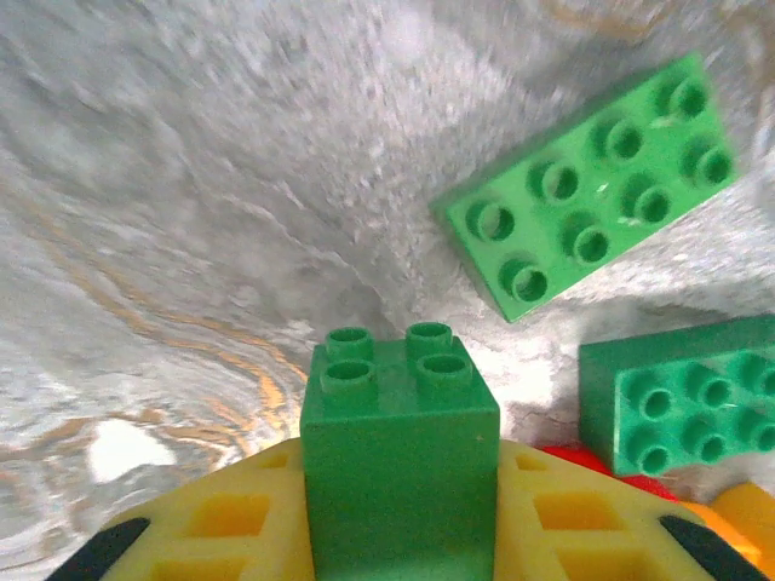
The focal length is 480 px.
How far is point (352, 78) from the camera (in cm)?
11.0
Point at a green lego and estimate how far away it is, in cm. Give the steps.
Location: (552, 212)
Opposite edges: (564, 132), (632, 246)
Apparent size = √((632 - 564)² + (246 - 132)²) = 133 px
Real size ≈ 3.1 cm
Depth = focal length · real size / apparent size = 480 · 3.1 / 133 = 11.2 cm
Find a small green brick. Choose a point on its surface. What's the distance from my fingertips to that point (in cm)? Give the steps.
Where the fingertips would meet: at (400, 469), depth ≈ 9.3 cm
Small green brick: at (676, 398), depth ≈ 12.2 cm
Forward = object depth - fingertip depth = 12.2 - 9.3 = 2.9 cm
Right of the fingertips ≈ 7.2 cm
Down from the fingertips ≈ -0.7 cm
Distance = √(forward² + right² + down²) = √(2.9² + 7.2² + (-0.7)²) = 7.8 cm
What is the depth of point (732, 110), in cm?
12.5
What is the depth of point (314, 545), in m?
0.08
